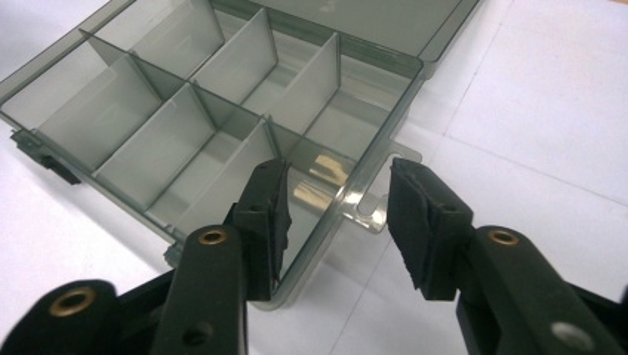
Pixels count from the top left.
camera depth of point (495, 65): 20.2 centimetres
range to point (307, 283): 15.1 centimetres
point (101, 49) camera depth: 19.8 centimetres
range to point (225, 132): 19.2 centimetres
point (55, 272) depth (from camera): 16.5 centimetres
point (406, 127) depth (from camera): 18.7 centimetres
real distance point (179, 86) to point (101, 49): 7.2 centimetres
